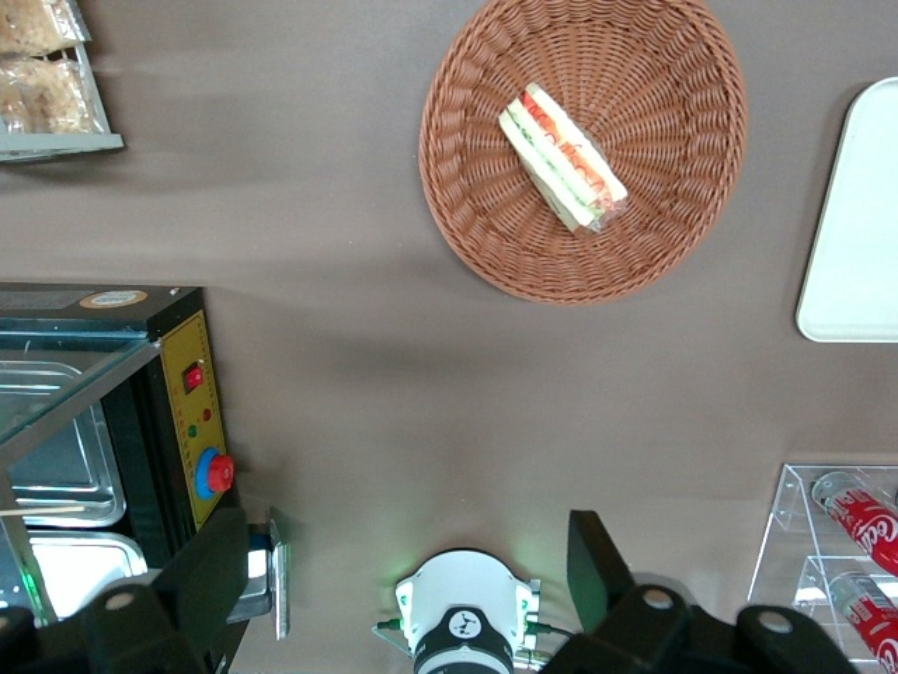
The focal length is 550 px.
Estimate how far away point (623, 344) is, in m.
0.621
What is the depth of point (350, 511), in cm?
71.9
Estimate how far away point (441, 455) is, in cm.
68.3
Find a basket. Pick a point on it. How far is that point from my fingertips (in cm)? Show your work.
Where the fingertips would meet: pixel (412, 518), depth ≈ 16.3 cm
Basket: pixel (660, 84), depth ≈ 50.9 cm
Ahead = object depth − fingertip depth = 50.9 − 16.3 = 34.6 cm
Right of the fingertips ≈ 20.7 cm
Down from the fingertips ≈ -29.7 cm
Straight-line distance = √(ahead² + right² + down²) = √(34.6² + 20.7² + (-29.7)²) = 50.1 cm
